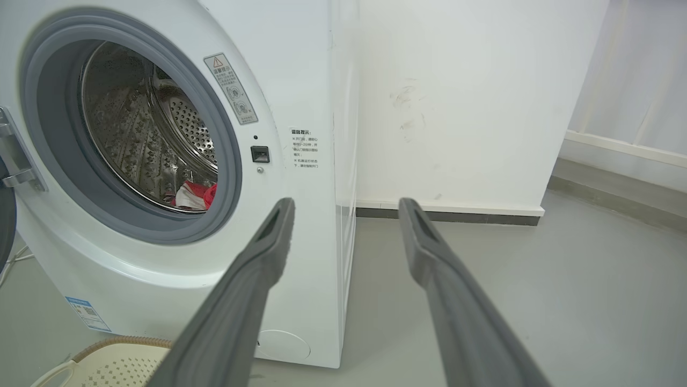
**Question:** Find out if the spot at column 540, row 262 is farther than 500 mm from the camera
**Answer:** Yes.

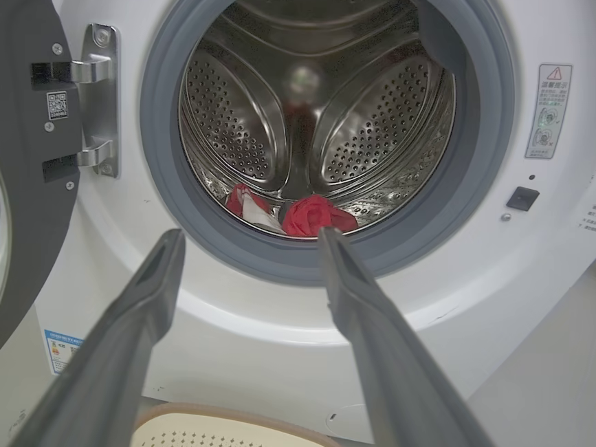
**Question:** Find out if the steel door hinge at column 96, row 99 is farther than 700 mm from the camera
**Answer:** No.

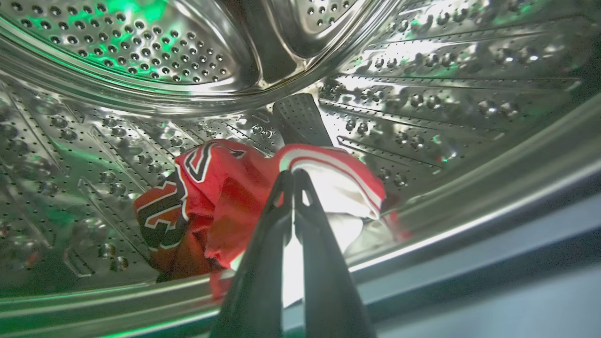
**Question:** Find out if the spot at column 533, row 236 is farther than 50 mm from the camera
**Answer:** Yes.

